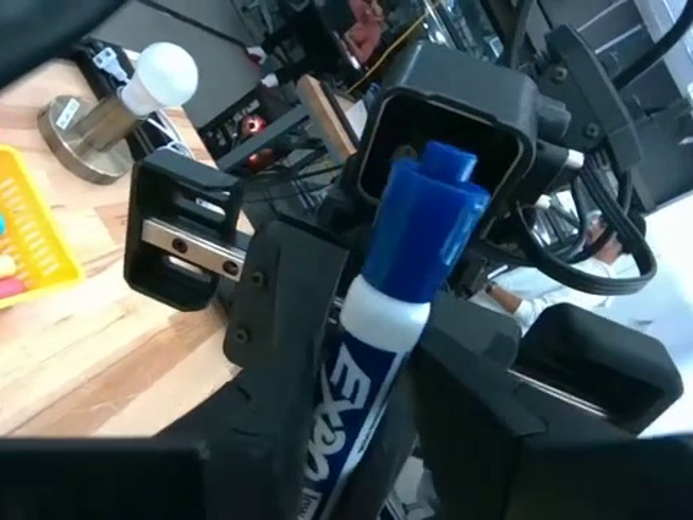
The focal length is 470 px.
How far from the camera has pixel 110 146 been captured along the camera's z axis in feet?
1.564

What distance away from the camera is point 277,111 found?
243.0 centimetres

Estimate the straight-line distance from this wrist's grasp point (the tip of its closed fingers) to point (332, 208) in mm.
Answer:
65

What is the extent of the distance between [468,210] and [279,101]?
2.671 metres

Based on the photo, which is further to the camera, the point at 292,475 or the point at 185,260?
the point at 185,260

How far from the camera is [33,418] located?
30.5cm

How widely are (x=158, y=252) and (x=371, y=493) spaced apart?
4.74 inches

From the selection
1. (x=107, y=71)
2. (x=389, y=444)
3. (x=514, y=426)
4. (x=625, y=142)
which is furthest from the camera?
(x=107, y=71)

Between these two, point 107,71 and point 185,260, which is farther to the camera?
point 107,71

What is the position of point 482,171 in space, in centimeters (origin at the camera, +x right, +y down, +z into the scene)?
(4.1, -2.7, 14.4)

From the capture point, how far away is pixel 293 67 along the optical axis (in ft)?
12.880

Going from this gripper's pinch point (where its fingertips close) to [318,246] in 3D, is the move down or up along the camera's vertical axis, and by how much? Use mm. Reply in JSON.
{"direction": "up", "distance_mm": 24}

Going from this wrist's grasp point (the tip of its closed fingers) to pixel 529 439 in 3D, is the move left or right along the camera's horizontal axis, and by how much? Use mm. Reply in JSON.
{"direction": "right", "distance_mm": 19}

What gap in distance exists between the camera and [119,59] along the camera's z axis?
21.84 inches

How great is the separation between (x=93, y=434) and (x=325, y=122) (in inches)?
61.68

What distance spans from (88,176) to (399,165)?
0.467m

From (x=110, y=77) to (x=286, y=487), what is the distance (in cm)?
60.4

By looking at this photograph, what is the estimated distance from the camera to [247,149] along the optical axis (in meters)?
2.023

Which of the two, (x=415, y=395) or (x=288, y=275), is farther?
(x=288, y=275)

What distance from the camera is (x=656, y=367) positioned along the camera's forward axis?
0.147m

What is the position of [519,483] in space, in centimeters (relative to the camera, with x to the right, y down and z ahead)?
(2.2, 2.8, 6.0)

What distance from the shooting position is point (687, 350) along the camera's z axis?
3.585m

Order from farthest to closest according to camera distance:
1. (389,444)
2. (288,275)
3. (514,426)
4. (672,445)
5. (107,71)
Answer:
(107,71), (288,275), (389,444), (514,426), (672,445)

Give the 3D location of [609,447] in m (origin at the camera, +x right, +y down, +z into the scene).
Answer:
(0.025, 0.017, 0.045)

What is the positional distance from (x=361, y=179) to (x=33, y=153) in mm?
402

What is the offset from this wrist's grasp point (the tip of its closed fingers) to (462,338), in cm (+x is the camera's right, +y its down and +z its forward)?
(2.9, 0.2, 2.5)

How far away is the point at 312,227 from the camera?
6.11 inches
